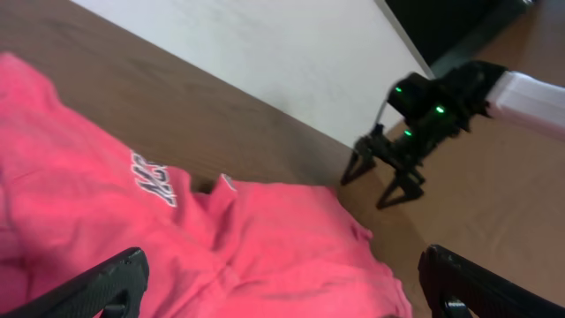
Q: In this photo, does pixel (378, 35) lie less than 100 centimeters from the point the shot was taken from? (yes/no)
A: yes
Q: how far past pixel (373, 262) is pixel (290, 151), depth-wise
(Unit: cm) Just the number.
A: 8.9
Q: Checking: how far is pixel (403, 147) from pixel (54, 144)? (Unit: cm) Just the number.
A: 44.9
